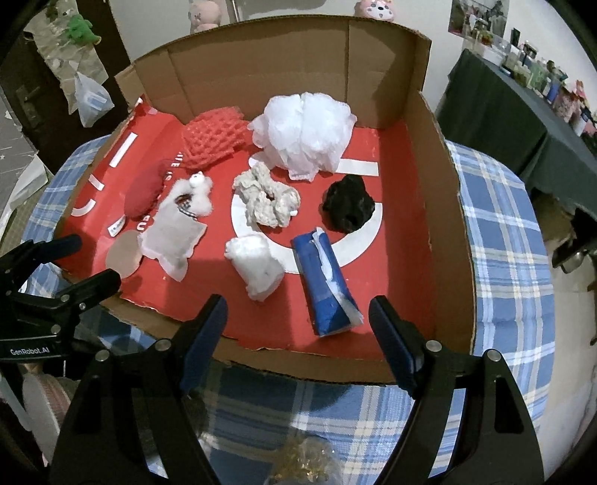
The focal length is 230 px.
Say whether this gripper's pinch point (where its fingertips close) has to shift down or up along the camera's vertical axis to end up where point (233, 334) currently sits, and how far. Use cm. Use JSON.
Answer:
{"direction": "down", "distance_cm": 3.1}

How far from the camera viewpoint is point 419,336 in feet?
0.24

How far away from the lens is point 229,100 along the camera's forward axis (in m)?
0.25

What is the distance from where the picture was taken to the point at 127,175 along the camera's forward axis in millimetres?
220

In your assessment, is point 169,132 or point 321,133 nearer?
point 321,133

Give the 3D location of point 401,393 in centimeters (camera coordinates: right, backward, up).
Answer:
(7.4, -12.3, -11.0)

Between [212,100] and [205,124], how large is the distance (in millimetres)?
80

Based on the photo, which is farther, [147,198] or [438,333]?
[147,198]

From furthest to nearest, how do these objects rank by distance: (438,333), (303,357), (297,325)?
(297,325) > (303,357) > (438,333)

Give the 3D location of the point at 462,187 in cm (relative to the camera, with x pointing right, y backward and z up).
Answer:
(18.4, -20.3, 5.6)

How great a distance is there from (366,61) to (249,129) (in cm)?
14.0

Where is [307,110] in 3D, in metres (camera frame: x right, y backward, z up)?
(0.009, -0.175, 0.108)

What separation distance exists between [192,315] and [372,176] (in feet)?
0.67

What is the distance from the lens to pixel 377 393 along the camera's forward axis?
0.413ft

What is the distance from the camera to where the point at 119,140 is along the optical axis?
21.4 centimetres

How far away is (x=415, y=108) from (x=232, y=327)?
0.819 feet

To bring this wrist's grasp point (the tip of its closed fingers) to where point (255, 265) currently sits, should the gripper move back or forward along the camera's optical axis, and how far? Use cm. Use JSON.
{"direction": "forward", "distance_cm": 2.7}

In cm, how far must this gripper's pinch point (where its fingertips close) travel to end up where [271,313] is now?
3.8

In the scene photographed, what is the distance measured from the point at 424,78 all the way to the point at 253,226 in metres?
0.21

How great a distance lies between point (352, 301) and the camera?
0.14 metres

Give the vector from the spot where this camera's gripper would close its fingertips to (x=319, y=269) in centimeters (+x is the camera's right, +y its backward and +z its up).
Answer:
(1.4, -2.6, 1.5)

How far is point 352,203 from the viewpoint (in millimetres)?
168

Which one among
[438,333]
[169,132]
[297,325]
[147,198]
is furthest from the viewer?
[169,132]

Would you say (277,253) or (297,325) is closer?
(297,325)

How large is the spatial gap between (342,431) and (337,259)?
132 mm

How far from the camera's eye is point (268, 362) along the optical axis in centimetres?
11.6

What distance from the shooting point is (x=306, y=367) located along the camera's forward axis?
0.376ft
